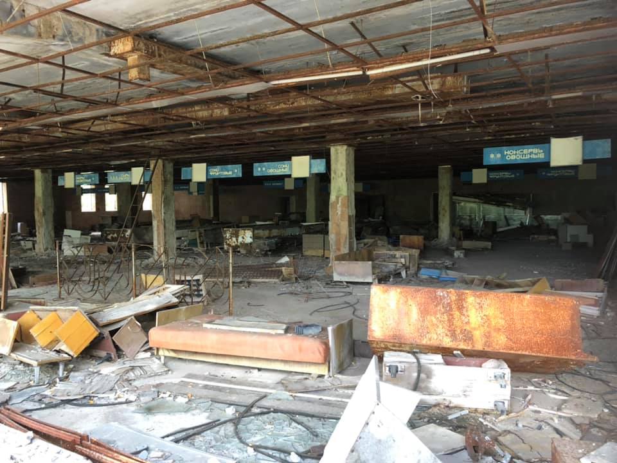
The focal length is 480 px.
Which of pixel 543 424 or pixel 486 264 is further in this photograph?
pixel 486 264

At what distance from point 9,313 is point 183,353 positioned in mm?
3040

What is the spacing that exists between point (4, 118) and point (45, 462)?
9648mm

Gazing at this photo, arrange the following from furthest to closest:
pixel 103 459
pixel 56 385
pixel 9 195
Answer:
pixel 9 195 → pixel 56 385 → pixel 103 459

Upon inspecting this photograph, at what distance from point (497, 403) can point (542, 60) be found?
4.99 metres

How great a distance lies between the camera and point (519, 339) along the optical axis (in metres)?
5.50

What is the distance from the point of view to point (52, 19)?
578 centimetres

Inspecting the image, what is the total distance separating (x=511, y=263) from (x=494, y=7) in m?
12.6

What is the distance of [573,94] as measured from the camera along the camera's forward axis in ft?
26.7

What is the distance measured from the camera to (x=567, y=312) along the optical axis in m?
5.37

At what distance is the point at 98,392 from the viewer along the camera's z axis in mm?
5949

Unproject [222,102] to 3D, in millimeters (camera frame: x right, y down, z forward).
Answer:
(-1661, -2476, 9164)

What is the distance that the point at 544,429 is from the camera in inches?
188

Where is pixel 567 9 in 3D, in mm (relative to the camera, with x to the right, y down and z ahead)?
(3161, -2705, 5828)

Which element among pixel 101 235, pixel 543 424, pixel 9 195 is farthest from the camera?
pixel 9 195

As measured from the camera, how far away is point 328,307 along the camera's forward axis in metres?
10.5

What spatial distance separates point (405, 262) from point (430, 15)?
951 cm

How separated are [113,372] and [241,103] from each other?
5.36 m

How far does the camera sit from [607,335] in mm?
8133

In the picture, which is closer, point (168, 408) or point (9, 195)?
point (168, 408)

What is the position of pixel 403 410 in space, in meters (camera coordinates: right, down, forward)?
(0.78, 1.47, 3.90)

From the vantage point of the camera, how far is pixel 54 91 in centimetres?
951

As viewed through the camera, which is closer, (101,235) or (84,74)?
(84,74)
